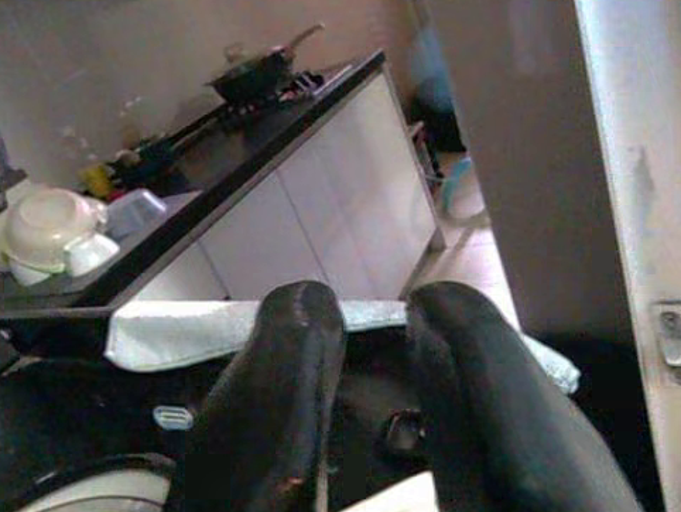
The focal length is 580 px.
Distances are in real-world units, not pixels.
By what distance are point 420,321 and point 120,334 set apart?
363 millimetres

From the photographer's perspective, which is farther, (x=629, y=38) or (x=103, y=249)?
(x=103, y=249)

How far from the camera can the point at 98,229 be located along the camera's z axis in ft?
3.68

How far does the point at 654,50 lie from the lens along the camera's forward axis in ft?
0.86

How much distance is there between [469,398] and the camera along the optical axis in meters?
0.07

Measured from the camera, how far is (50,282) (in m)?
1.05

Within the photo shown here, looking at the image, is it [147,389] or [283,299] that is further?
[147,389]

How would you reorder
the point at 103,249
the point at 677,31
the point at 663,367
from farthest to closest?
the point at 103,249, the point at 663,367, the point at 677,31

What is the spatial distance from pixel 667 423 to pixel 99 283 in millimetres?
894

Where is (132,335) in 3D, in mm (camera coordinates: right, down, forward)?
(-146, 56, 402)

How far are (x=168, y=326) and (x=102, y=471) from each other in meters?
0.18

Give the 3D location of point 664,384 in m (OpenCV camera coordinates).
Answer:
(0.199, 0.078, 0.357)

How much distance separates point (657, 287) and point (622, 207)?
5.3 cm

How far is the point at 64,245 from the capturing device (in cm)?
106.3

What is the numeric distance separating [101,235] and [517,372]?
45.64 inches

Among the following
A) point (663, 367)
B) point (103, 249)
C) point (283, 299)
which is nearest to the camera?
point (283, 299)

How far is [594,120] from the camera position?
319mm

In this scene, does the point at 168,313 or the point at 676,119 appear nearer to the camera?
the point at 676,119

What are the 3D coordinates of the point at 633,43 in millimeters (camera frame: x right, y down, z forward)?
(133, -97, 262)

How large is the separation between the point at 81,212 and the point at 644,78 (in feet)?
3.46

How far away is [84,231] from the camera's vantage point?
1.09 meters

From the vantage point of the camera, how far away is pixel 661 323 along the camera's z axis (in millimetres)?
334

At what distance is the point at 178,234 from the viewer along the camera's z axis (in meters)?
1.17
